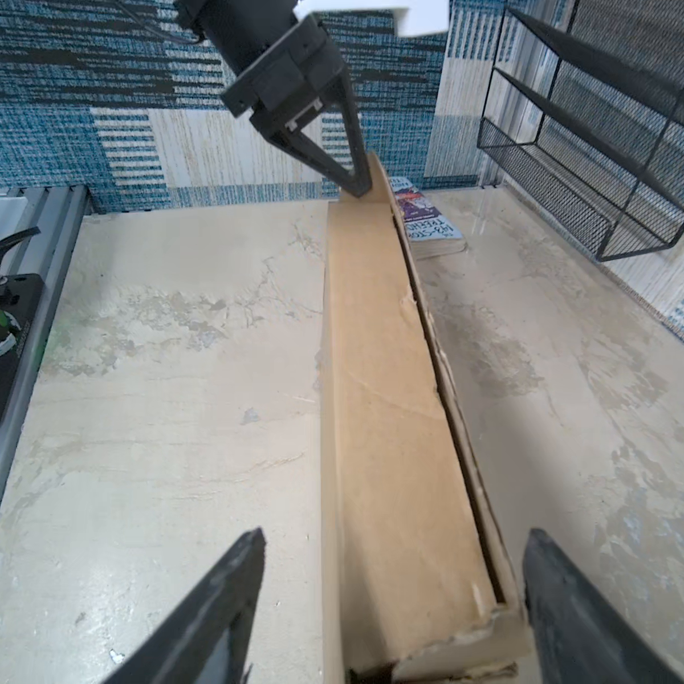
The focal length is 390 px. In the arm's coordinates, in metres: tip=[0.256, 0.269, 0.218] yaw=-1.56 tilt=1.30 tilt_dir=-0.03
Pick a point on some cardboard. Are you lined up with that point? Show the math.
Cardboard: at (423, 614)
Going straight down, the gripper lands at: (374, 599)
Error right in the picture ≈ 0.015 m
Error up in the picture ≈ -0.003 m
Picture right, in the arm's axes = (cos(yaw), sin(yaw)) = (cos(-1.56), sin(-1.56)) = (0.011, -1.000)
Picture up, in the arm's axes = (-sin(yaw), cos(yaw)) = (1.000, 0.011)
Move = error right × picture right + error up × picture up = 0.015 × (0.011, -1.000) + (-0.003) × (1.000, 0.011) = (-0.003, -0.015) m
Target = tip + move = (0.256, 0.269) + (-0.003, -0.015) = (0.253, 0.254) m
Length of the move = √((-0.003)² + (-0.015)²) = 0.015 m
Lined up (within 0.02 m)? 0.015 < 0.02, so yes
